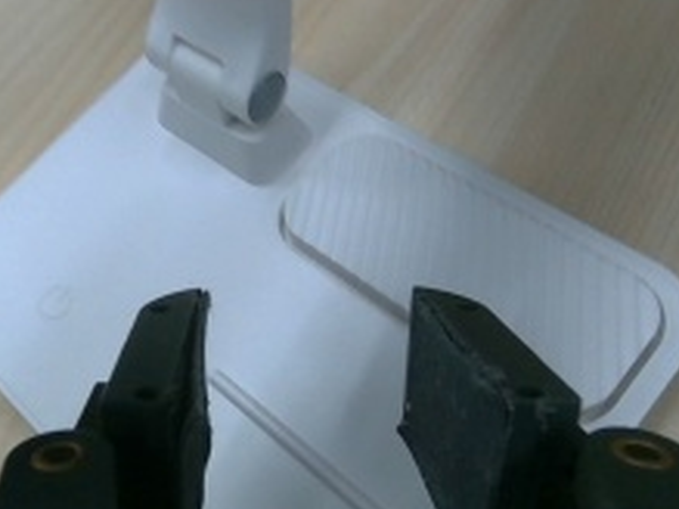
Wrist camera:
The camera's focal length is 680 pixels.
How far does point (395,488) lie from the point of view of this shot (m)? Just the number.
Answer: 0.143
In this picture, how far from the camera is point (243,94) (m)? Just the number.
Answer: 0.161
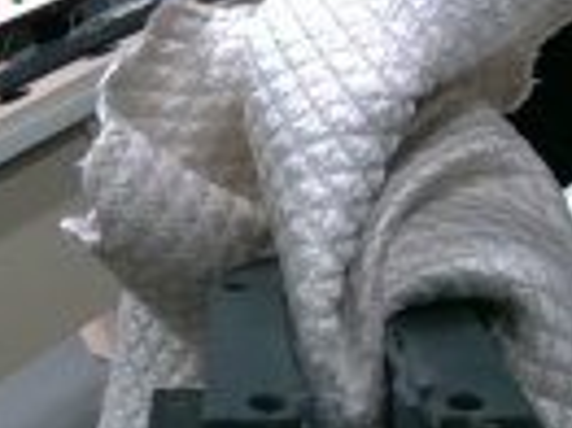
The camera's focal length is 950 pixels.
How far does point (76,425) lie from the point of view of this shot (m)? Just the number.
Answer: 2.104
In this picture, how far from the camera is point (430,312) (m)? Just the number.
Answer: 0.094
